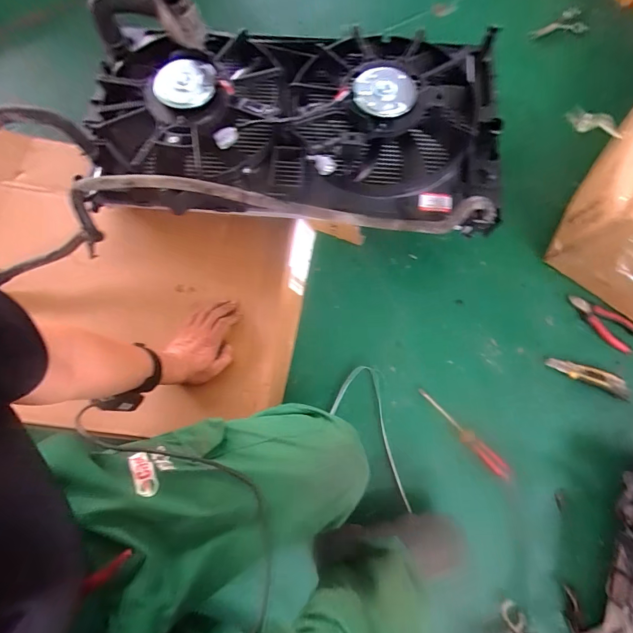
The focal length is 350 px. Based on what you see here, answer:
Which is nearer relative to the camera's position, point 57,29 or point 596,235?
point 596,235

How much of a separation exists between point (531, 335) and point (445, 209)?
335 mm

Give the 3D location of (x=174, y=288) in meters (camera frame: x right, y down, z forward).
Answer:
(-0.279, -0.056, 0.695)

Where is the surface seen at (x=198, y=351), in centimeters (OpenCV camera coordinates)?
(-20.5, 6.1, 61.4)

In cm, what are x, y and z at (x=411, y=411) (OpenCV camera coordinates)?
(19.3, 19.0, 69.8)

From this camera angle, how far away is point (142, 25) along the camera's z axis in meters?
0.707

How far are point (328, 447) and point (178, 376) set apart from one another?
0.286 meters

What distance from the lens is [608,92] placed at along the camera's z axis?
2.487 feet

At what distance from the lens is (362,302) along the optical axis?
752 mm

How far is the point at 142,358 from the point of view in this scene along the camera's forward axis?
1.665 ft

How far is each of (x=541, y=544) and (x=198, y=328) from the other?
2.482ft

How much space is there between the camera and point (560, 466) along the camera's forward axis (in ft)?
2.213

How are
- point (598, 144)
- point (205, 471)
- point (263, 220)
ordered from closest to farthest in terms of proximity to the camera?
point (205, 471)
point (263, 220)
point (598, 144)

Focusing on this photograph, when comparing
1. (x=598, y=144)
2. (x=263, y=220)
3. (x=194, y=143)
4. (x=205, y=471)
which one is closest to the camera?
(x=205, y=471)

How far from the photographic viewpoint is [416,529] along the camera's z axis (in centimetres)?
61.4

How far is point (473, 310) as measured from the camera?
731mm

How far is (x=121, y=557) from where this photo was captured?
1.190 feet

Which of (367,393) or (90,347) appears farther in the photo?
(367,393)

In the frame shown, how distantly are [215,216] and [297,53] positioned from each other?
0.348m

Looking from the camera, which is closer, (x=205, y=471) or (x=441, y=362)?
(x=205, y=471)

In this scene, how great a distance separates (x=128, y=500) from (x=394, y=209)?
55.6 centimetres

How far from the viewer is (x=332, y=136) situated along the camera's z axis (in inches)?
22.92

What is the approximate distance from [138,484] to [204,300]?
0.357 metres
